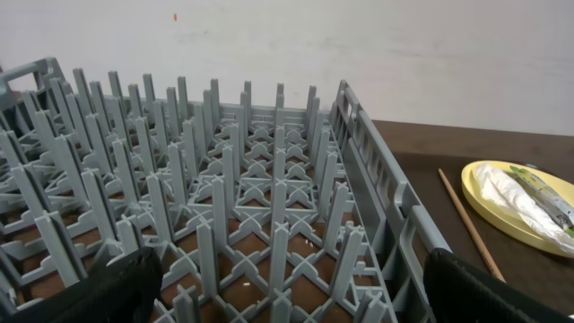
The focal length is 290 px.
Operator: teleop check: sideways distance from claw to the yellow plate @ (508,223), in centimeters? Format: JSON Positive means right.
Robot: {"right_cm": 25.8}
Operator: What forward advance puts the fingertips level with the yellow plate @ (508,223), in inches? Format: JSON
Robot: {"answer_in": 7.9}
